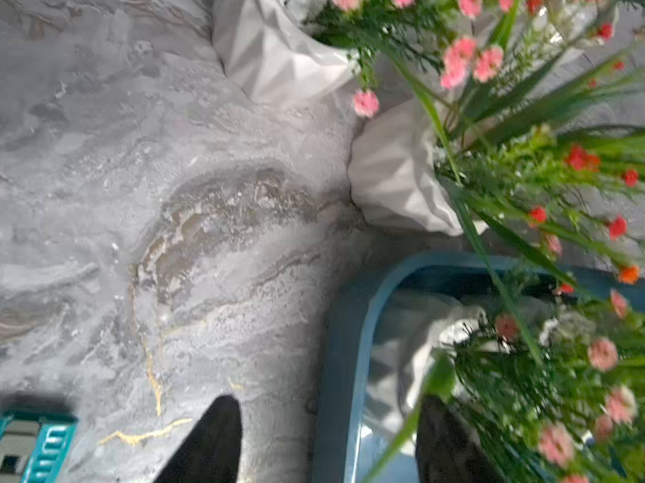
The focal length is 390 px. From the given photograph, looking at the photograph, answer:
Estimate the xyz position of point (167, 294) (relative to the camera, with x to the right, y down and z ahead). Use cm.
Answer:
(-8.8, 2.7, 22.5)

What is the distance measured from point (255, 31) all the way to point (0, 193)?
0.14m

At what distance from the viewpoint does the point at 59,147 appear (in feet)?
0.66

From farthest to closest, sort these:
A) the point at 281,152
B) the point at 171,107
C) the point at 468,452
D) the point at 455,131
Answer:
the point at 281,152, the point at 171,107, the point at 455,131, the point at 468,452

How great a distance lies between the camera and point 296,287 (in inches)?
10.23

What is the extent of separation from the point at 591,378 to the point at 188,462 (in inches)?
5.75

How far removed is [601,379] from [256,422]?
186 millimetres

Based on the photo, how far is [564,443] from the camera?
116mm

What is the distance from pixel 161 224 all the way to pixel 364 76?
141 mm

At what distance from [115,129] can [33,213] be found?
56mm

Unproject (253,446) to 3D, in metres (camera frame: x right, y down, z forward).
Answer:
(-0.042, 0.116, 0.248)

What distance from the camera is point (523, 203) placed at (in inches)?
7.01

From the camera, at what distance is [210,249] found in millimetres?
235

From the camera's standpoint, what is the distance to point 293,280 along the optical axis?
0.26 metres

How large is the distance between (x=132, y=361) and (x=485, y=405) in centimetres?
18.0

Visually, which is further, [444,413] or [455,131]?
[455,131]

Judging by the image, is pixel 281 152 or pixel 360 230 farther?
pixel 360 230

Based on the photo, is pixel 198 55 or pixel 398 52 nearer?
pixel 398 52

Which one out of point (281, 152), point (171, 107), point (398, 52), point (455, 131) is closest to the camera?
point (398, 52)

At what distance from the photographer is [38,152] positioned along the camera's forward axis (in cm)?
19.6

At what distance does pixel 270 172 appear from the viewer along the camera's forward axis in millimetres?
250

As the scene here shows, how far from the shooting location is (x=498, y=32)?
132mm

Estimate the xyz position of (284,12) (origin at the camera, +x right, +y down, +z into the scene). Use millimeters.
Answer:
(-17, -100, 171)
